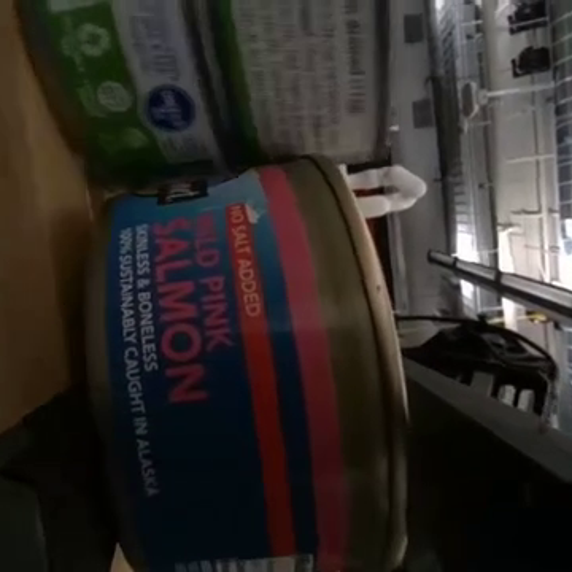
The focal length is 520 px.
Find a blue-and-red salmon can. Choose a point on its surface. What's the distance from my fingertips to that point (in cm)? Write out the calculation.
Where the fingertips would meet: at (264, 380), depth ≈ 11.0 cm
Blue-and-red salmon can: at (229, 382), depth ≈ 7.5 cm
Ahead = object depth - fingertip depth = 7.5 - 11.0 = -3.5 cm
Right of the fingertips ≈ -0.8 cm
Down from the fingertips ≈ -0.6 cm
Straight-line distance = sqrt(ahead^2 + right^2 + down^2) = sqrt((-3.5)^2 + (-0.8)^2 + (-0.6)^2) = 3.6 cm
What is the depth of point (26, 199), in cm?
9.2
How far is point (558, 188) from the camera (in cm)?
357.4
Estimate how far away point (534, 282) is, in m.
3.44
